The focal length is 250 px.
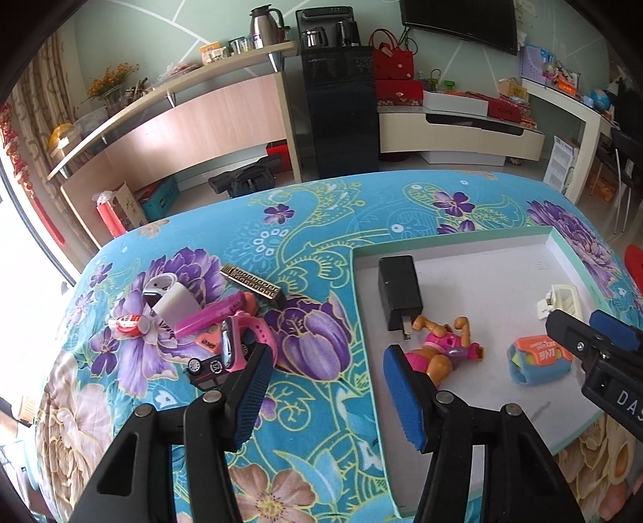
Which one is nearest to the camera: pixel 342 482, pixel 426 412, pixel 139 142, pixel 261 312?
pixel 426 412

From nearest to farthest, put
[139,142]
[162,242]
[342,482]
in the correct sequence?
[342,482], [162,242], [139,142]

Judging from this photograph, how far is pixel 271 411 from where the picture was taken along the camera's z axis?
6.91 inches

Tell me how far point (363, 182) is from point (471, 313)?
0.252 m

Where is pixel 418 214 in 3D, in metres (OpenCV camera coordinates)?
(0.120, -0.090, 0.297)

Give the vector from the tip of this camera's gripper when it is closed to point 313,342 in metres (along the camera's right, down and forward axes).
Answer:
(-0.011, 0.017, 0.084)

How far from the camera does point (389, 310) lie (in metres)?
0.185

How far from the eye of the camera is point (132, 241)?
0.362 metres

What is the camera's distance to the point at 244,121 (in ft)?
3.496

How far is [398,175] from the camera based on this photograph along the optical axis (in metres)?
0.360

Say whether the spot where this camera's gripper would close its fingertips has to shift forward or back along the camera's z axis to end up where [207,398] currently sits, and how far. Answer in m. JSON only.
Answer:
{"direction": "back", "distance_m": 0.059}

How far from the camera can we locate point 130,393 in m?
0.185

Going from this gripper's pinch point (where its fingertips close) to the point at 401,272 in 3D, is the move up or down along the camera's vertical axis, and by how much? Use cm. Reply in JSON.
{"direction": "up", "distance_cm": 4.4}

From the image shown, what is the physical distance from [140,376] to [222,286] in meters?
0.145

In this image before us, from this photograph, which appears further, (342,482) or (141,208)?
(141,208)

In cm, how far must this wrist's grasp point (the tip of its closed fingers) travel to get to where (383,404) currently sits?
8.0

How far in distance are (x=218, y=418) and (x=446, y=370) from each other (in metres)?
0.135

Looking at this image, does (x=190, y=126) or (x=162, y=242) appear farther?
(x=190, y=126)

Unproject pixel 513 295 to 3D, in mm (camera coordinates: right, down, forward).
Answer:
(198, 13, 206)

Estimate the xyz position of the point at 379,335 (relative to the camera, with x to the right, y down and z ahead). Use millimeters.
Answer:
(46, 44, 206)

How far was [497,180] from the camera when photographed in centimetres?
33.6

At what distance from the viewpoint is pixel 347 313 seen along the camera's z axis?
0.229 metres

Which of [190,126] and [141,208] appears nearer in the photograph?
[190,126]

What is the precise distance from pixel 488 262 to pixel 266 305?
250mm

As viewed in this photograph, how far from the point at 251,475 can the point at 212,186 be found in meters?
1.312

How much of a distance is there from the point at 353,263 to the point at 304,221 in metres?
0.109

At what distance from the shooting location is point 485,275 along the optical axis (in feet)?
0.745
